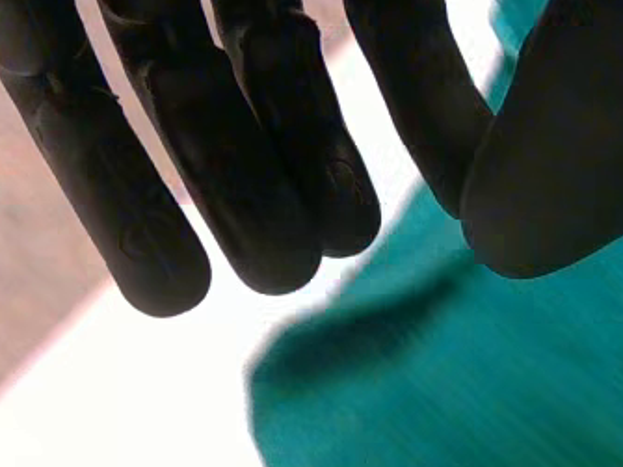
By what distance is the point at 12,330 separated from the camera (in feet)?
2.193

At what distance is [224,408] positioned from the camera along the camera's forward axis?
347mm

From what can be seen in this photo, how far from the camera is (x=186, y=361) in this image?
420mm

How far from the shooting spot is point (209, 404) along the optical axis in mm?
360

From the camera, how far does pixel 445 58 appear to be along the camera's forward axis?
145 millimetres

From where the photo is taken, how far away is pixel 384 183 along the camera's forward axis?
425 mm

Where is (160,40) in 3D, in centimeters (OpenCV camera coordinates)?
(-2.6, -3.3, 13.3)

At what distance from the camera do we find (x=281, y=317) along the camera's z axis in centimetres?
37.8

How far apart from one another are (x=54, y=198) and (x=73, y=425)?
0.268 m

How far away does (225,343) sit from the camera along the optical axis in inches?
15.73

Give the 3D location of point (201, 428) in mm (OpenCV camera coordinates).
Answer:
(-53, 94, 348)

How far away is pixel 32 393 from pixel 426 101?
529 mm

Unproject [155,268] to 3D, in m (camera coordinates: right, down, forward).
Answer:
(-0.026, 0.006, 0.123)

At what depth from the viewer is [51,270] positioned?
26.69 inches
